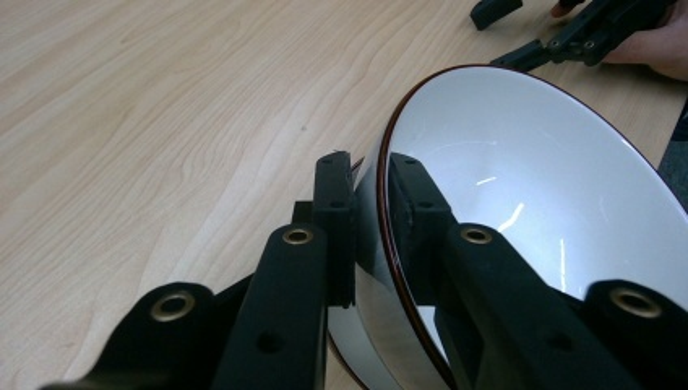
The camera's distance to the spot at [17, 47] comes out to 30 centimeters.
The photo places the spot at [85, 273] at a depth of 23 centimeters.
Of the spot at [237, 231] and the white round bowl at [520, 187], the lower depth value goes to the white round bowl at [520, 187].
